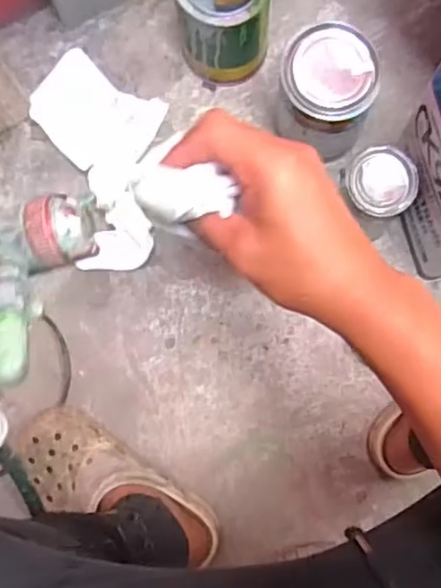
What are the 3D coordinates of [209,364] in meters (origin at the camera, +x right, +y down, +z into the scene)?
(-0.013, 0.085, 0.752)

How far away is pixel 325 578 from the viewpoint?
0.377m

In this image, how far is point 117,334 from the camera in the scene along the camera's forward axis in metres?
0.759

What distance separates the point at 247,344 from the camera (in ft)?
2.462

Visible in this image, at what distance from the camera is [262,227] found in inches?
12.86

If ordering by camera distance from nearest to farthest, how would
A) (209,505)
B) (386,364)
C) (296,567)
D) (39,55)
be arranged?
(386,364) < (296,567) < (209,505) < (39,55)

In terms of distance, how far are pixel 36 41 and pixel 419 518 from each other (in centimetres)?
70.3

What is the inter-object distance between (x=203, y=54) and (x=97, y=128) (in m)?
0.144

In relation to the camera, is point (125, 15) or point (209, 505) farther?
point (125, 15)

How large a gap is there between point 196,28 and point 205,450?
0.462 metres

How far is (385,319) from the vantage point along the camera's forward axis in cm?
31.3

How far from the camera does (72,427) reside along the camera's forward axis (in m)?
0.701

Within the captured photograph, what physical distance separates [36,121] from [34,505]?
0.459 m

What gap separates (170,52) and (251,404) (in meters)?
0.438

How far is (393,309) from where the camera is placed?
12.39 inches

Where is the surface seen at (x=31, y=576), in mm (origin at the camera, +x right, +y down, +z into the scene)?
(-113, 170, 376)

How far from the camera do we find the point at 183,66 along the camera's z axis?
0.803m

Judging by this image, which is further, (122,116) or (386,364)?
(122,116)

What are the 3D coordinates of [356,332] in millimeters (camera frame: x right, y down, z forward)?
(70, 20, 322)

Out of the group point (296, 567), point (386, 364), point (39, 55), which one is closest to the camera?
point (386, 364)

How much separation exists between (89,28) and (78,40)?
0.068 feet

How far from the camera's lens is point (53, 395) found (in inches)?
29.79

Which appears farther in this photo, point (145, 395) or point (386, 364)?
point (145, 395)
